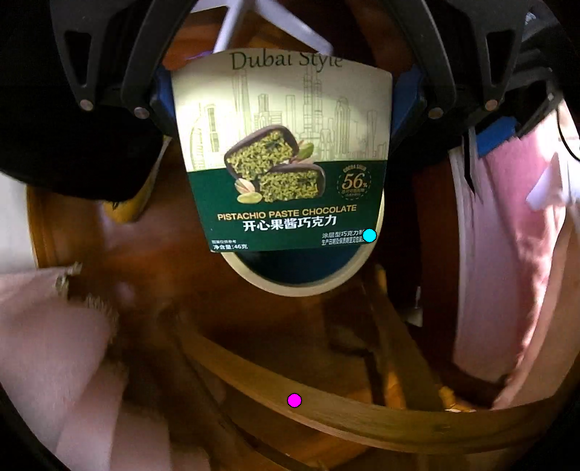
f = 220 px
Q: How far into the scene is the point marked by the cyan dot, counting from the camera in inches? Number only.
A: 4.3
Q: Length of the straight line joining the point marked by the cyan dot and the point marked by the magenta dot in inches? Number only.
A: 6.7
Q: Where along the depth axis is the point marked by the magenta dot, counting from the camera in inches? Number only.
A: 6.2
